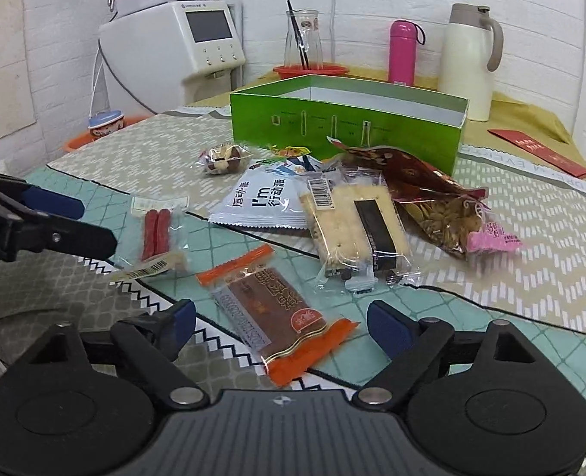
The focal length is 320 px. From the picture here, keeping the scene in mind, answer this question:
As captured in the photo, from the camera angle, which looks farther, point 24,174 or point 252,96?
point 24,174

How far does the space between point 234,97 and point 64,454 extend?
0.400 m

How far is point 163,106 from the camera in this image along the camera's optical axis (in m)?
0.812

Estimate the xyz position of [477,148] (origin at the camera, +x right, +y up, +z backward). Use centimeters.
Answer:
(27.7, 13.0, -41.1)

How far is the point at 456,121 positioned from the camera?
41.7 cm

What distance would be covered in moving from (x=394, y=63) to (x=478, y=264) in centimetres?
60.6

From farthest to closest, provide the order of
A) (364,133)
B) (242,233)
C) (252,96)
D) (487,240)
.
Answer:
(252,96) > (364,133) > (242,233) > (487,240)

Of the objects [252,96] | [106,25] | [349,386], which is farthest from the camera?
[106,25]

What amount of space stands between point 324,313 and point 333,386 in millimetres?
46

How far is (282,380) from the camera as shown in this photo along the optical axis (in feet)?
0.464

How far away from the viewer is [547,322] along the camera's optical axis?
0.157m

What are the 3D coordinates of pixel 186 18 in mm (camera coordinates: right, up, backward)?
(-271, 562, -653)

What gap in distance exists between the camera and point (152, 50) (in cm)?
71.8

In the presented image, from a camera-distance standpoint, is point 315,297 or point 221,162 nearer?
point 315,297

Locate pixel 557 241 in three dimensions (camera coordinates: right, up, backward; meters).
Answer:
(0.246, -0.006, -0.224)

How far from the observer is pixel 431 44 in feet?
2.046

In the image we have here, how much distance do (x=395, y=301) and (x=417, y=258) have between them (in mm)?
49

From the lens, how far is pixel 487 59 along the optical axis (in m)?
0.496

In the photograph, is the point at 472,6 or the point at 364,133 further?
the point at 472,6

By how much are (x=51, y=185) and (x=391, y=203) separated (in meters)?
0.410

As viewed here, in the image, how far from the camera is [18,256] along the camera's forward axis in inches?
8.48

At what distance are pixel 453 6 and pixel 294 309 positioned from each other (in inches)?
28.00

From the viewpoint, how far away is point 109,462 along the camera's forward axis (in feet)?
0.114
